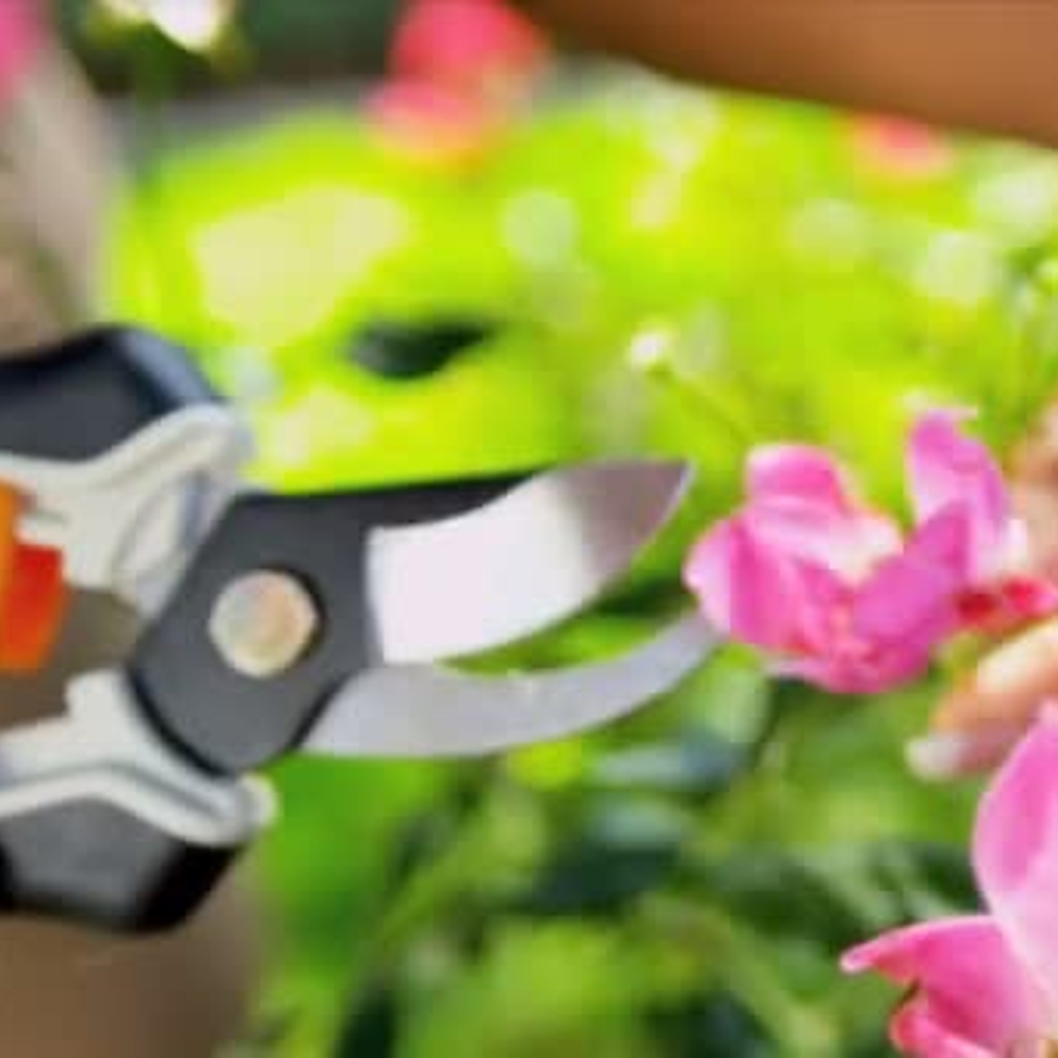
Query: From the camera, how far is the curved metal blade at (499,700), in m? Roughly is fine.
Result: 0.50 metres.
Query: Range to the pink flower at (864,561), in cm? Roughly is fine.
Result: 48 centimetres.
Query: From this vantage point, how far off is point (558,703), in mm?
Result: 496 millimetres.
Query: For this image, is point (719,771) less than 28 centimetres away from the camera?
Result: No.
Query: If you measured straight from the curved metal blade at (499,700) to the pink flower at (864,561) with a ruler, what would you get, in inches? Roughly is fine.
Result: 2 inches.
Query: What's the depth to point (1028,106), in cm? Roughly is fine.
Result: 65 centimetres.
